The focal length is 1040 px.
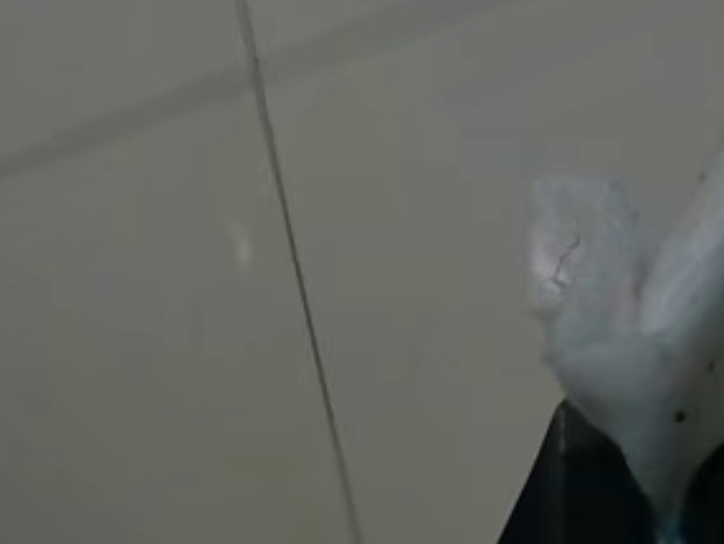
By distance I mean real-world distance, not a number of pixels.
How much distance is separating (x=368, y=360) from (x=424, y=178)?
15.6 centimetres

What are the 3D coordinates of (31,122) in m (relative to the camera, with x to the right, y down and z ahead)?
(-0.289, -0.134, 0.987)

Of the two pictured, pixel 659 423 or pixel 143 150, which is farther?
pixel 143 150

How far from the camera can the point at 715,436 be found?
84mm

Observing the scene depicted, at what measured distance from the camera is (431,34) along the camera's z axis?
832mm

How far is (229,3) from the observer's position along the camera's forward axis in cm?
90.9

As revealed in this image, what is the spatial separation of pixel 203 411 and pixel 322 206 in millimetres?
208

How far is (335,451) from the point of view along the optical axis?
34.37 inches

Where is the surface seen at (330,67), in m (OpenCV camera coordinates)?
(-0.024, -0.168, 0.862)

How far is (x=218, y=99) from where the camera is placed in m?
0.918

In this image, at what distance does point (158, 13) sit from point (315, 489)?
43.1 centimetres

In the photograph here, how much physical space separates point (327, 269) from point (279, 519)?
216 mm

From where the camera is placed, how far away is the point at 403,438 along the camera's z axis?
84.7 cm

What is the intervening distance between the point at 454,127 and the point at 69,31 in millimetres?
373

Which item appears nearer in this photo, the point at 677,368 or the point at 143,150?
the point at 677,368

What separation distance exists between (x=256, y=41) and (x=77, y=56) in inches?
7.05

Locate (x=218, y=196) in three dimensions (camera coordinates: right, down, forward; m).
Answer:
(-0.119, -0.066, 0.920)

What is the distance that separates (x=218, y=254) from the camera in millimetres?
920

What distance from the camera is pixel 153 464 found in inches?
37.24

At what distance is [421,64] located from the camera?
0.835 m
